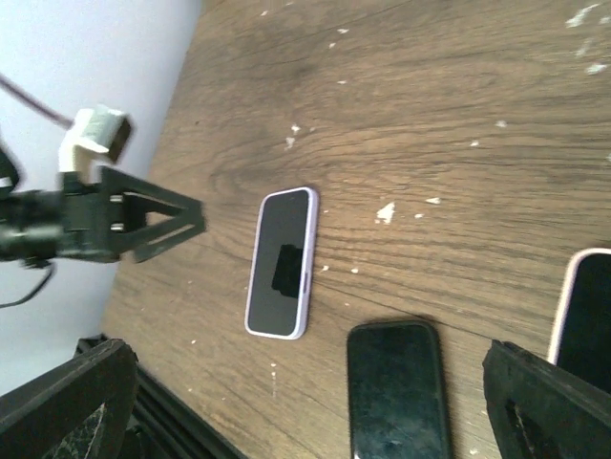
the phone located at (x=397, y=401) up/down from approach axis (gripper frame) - Down by 15 cm.
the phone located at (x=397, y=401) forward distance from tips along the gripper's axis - 12 cm.
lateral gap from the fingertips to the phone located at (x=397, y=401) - Right by 7 cm.
